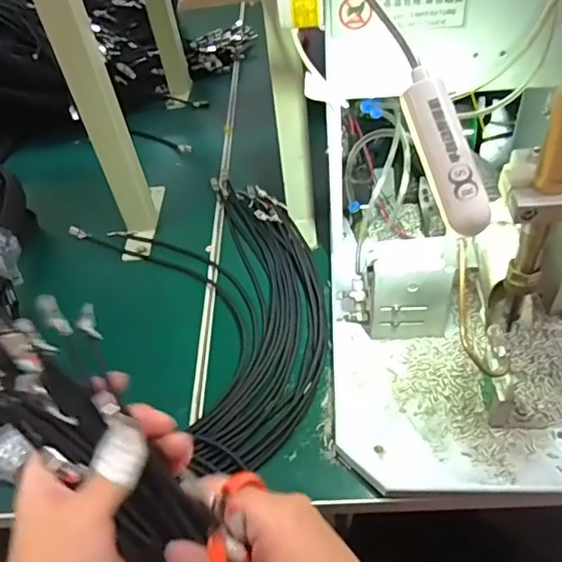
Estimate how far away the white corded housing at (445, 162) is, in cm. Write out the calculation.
Opposite edges: (414, 68), (477, 234)
Physical size ≈ 9.1 cm
Size in the image = sqrt((477 - 414)^2 + (234 - 68)^2) = 178 px
Focal length ≈ 560 px
Depth = focal length * physical size / size in the image = 560 * 9.1 / 178 = 28.6 cm
